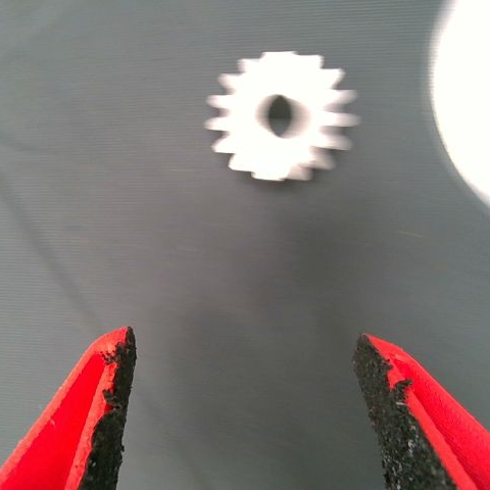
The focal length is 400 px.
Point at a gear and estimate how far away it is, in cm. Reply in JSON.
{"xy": [289, 76], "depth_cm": 13.3}
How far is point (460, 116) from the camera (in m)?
0.139
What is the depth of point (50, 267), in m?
0.162
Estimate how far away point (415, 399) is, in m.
0.074
